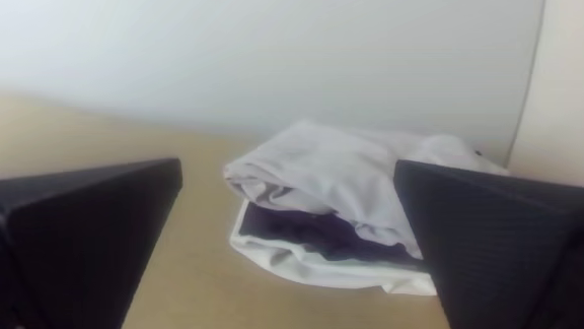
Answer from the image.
What's the z-distance of the point at (424, 279) from the camera? Don't use digits.
Answer:
three hundred thirteen millimetres
Of the two, the point at (217, 314) and the point at (70, 62), which one is farther back?
Answer:
the point at (70, 62)
is the point at (180, 125) nearer to camera compared to the point at (327, 177)
Yes or no?
Answer:
no
Which object, the point at (456, 149) or the point at (159, 264), has more distance to the camera?
Answer:
the point at (456, 149)
If I drew a straight line from the point at (217, 314) to the point at (456, 149), how long would it be? Don't use digits.
Answer:
three hundred sixteen millimetres
Please estimate how far the point at (70, 62) lies from the point at (180, 125). Don't use digits.
Answer:
three hundred fifty-two millimetres
